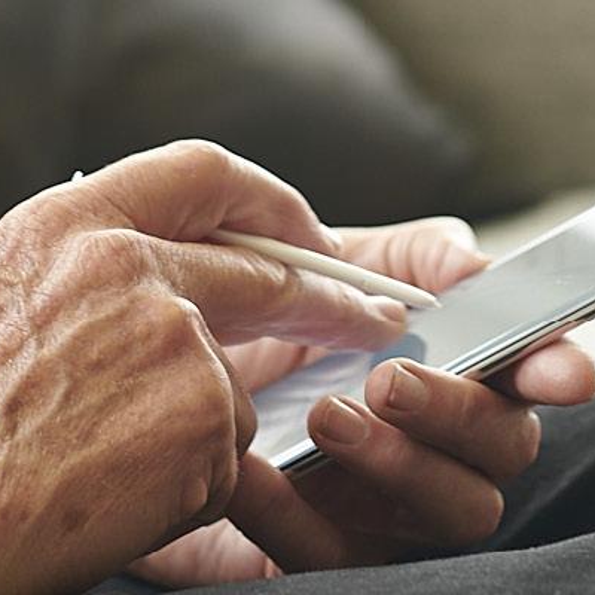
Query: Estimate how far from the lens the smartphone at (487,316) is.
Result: 1.131 m
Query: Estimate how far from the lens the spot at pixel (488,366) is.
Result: 1.104 m
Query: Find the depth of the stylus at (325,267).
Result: 1.116 m
